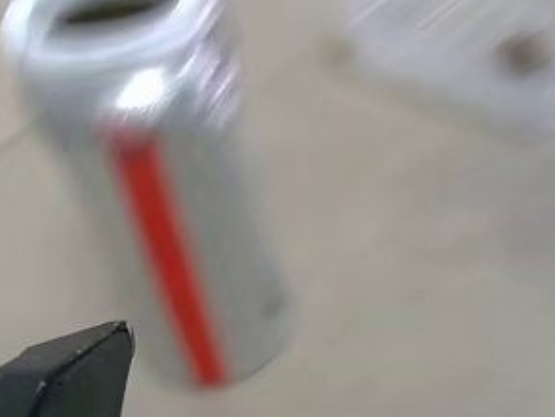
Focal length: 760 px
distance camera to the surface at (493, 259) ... 9 inches
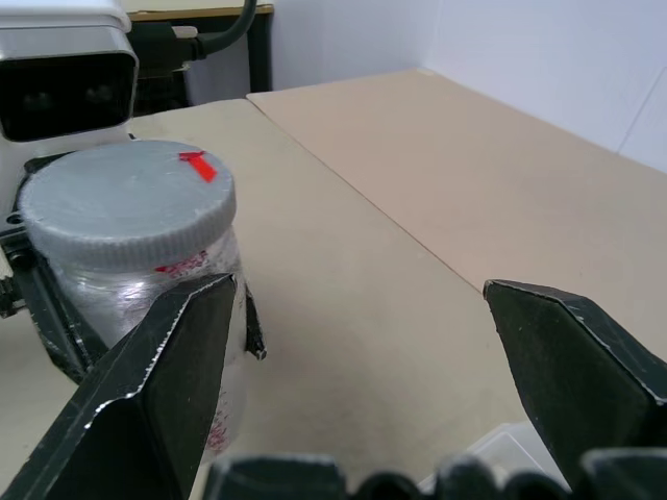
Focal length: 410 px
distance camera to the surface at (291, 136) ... 22 inches
